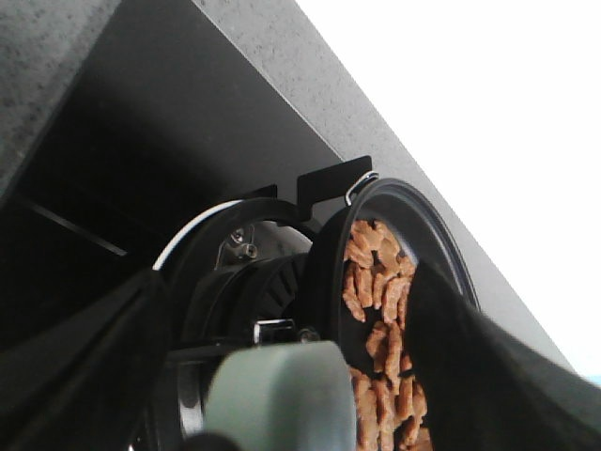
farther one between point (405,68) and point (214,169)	point (405,68)
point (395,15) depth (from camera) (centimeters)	36
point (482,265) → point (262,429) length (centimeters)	62
